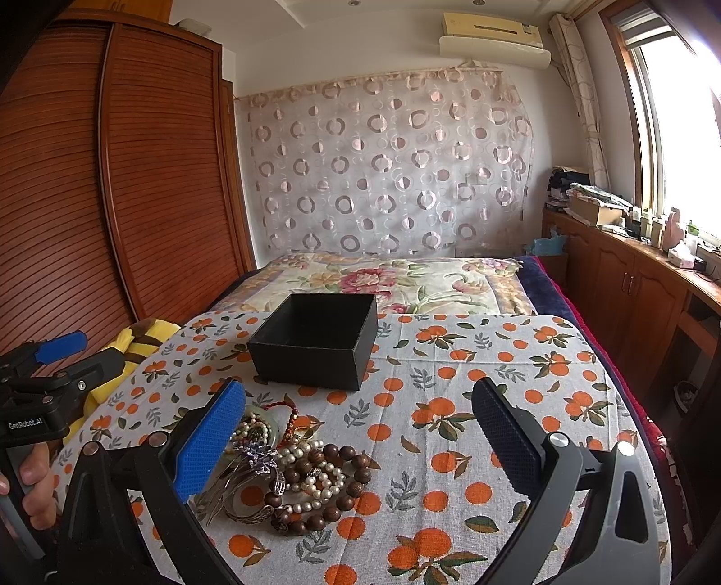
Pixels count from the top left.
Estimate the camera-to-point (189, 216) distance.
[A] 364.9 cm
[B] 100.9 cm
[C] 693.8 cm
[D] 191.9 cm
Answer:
[B]
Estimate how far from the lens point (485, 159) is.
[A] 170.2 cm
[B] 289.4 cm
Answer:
[A]
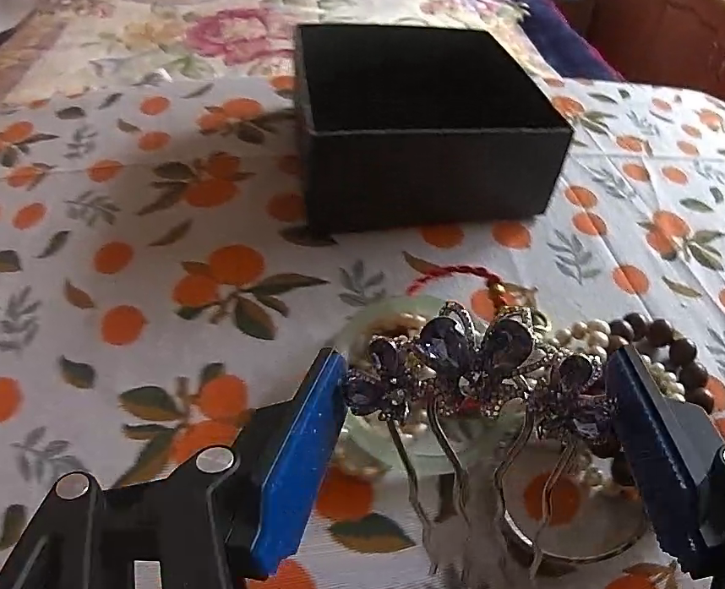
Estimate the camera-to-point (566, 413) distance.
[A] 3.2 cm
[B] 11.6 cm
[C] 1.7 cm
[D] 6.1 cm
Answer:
[B]
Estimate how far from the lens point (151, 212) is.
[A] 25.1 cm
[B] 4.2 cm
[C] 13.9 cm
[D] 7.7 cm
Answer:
[A]
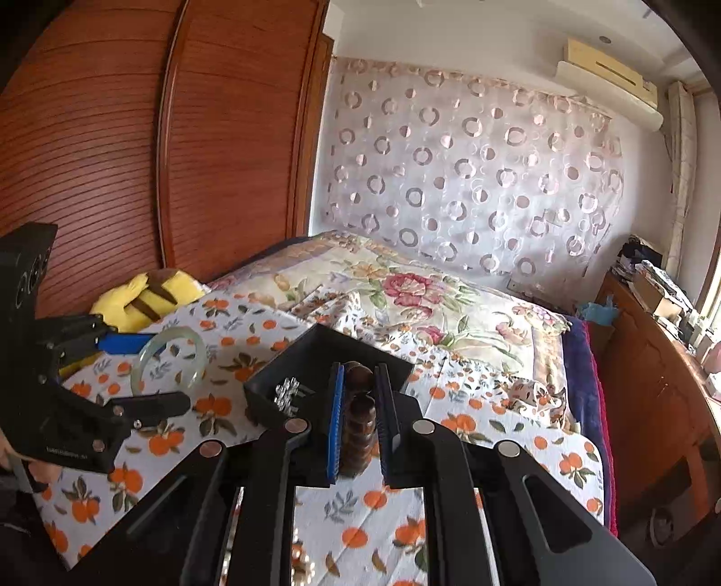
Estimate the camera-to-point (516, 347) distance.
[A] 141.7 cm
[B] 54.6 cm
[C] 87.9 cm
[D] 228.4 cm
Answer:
[C]
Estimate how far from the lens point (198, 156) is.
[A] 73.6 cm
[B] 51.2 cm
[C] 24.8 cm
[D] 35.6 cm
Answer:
[A]
